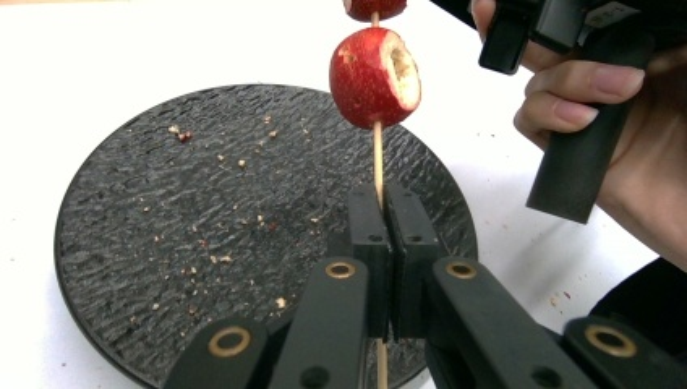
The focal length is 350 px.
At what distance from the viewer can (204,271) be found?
16.2cm

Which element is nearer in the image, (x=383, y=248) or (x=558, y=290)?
(x=383, y=248)

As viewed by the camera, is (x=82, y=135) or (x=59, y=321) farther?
(x=82, y=135)

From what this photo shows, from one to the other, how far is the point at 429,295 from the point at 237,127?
0.188 meters

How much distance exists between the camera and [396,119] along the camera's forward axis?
0.101 meters

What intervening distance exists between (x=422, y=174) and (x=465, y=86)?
0.603 ft

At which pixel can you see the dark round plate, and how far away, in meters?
(162,244), 0.165 meters

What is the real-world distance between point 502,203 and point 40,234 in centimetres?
27.7

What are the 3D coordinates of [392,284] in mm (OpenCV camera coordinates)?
(12, 21, 83)

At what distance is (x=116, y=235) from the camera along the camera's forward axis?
15.8 centimetres

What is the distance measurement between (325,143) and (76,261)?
151 mm

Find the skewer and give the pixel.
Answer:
(376, 162)

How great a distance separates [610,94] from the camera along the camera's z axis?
139 mm

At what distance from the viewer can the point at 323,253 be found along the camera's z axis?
0.184 metres

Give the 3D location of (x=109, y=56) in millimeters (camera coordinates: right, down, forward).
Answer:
(-183, -108, 272)

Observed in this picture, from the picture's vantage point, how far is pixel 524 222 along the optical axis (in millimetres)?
245

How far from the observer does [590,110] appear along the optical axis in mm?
146

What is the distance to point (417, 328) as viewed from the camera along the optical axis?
8.0 cm
